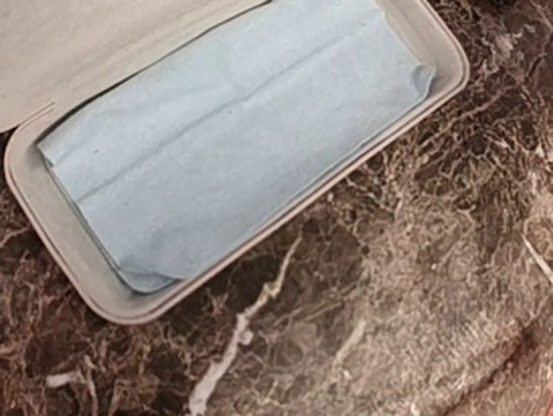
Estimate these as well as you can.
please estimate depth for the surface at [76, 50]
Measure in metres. 0.154
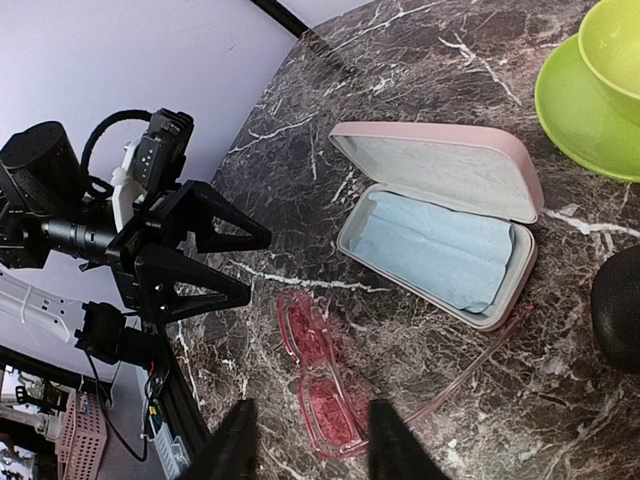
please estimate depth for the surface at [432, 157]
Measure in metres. 0.216
